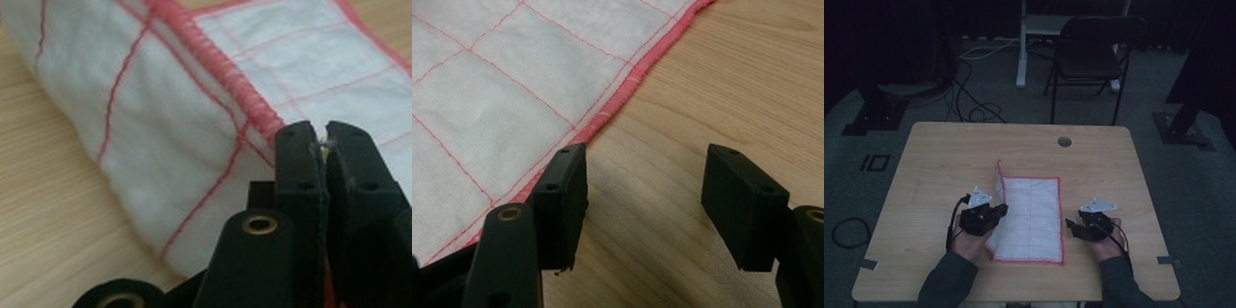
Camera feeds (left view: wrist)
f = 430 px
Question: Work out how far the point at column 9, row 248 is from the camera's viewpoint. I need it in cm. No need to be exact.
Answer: 17 cm.

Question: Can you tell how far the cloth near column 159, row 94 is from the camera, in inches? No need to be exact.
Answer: 6 in.

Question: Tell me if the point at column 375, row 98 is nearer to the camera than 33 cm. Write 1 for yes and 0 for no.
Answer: 1

